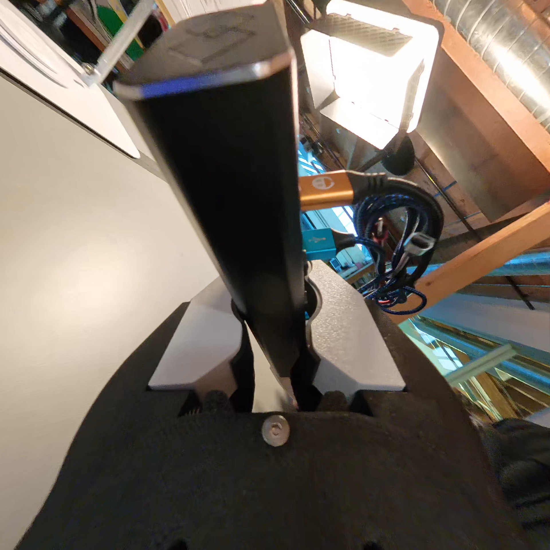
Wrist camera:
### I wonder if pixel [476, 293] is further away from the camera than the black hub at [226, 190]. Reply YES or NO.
YES

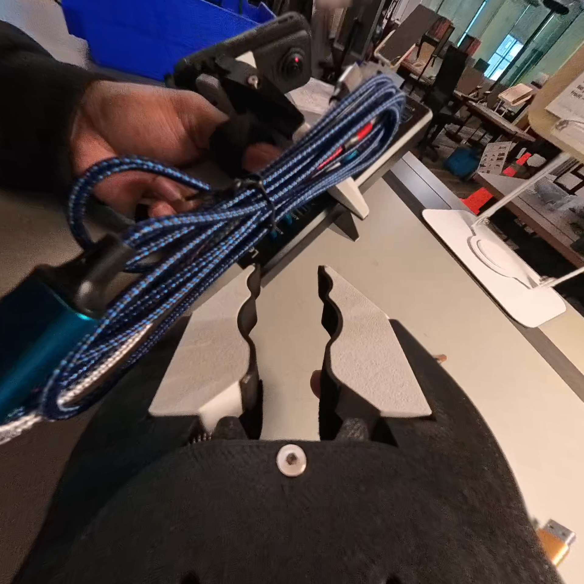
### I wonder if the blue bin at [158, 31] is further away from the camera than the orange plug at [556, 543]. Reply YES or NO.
YES

